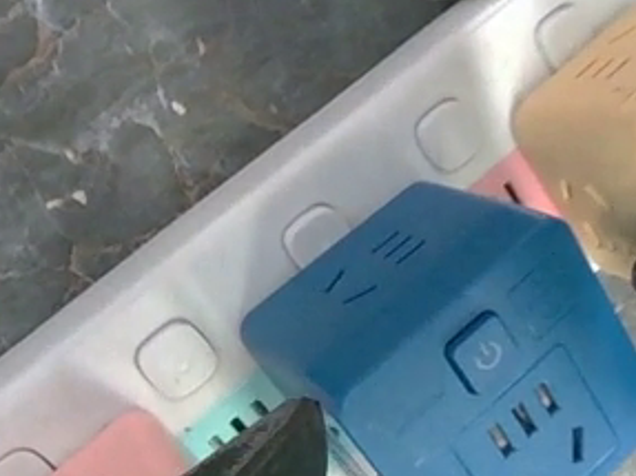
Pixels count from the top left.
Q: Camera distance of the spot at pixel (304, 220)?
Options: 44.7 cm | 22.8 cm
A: 22.8 cm
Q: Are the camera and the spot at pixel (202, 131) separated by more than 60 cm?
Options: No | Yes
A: No
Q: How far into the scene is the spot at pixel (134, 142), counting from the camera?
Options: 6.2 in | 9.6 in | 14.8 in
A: 9.6 in
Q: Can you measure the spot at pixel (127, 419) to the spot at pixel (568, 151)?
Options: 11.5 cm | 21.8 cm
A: 11.5 cm
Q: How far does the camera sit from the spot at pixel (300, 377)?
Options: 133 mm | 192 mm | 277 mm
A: 192 mm
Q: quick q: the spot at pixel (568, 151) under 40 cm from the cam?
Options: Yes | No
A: Yes
